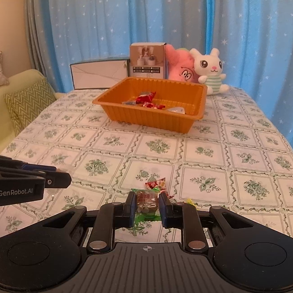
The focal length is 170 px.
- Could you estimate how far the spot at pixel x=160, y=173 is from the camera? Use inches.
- Approximately 11.7 inches
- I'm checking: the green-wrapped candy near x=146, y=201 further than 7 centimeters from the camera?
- Yes
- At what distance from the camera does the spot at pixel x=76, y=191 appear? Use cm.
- Approximately 27.0 centimeters
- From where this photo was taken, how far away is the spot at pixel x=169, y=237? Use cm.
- Approximately 20.1 centimeters
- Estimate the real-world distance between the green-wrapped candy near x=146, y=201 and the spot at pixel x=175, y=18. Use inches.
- Approximately 35.4 inches
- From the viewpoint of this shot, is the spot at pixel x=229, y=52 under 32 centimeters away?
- No
